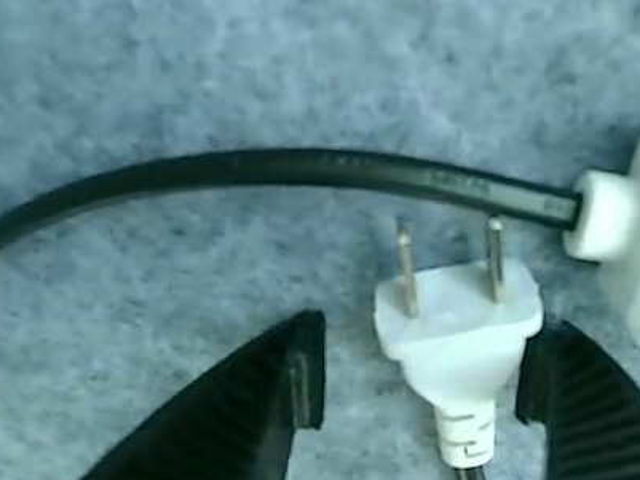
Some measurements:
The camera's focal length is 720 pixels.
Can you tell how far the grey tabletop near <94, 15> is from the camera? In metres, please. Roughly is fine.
0.09 m.
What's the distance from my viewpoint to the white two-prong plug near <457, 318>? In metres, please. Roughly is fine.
0.10 m.
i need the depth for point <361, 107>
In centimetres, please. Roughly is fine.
10 cm.
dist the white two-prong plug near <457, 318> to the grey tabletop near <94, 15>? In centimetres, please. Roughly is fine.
6 cm.
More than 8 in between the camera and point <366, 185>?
No.
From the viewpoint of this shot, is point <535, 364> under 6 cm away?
No.
